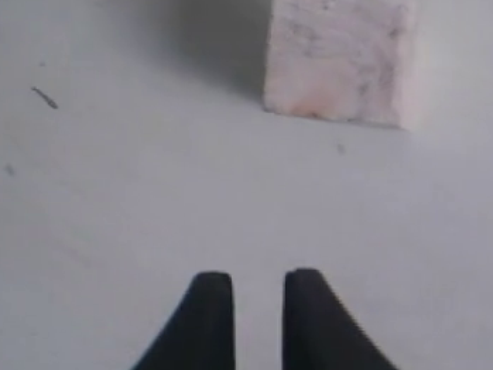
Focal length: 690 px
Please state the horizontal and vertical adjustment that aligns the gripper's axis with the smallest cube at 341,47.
2.5 centimetres right / 2.7 centimetres up
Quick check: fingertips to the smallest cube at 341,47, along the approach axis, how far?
around 9.0 centimetres
